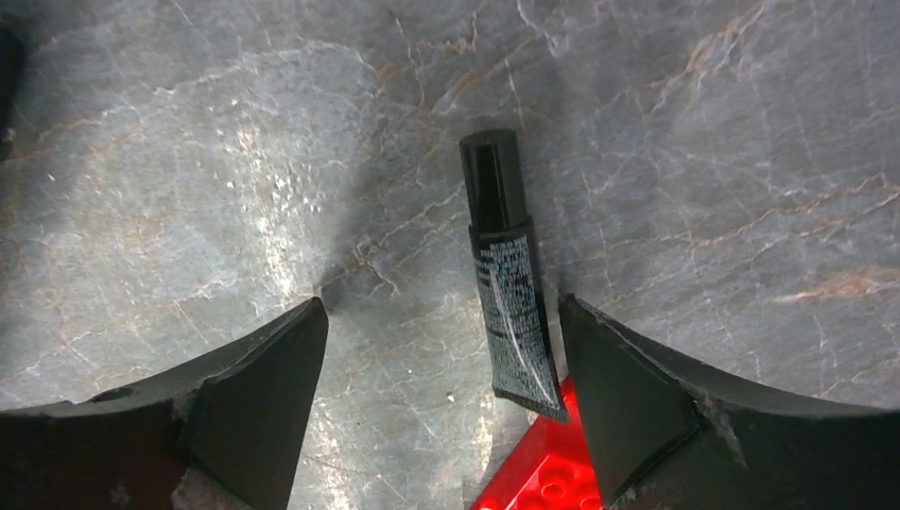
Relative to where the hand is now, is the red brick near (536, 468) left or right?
My answer: right.

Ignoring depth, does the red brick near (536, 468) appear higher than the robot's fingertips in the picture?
No.

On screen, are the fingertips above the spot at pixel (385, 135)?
No.

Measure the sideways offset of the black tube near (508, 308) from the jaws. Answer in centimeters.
Just about 2 cm to the right.

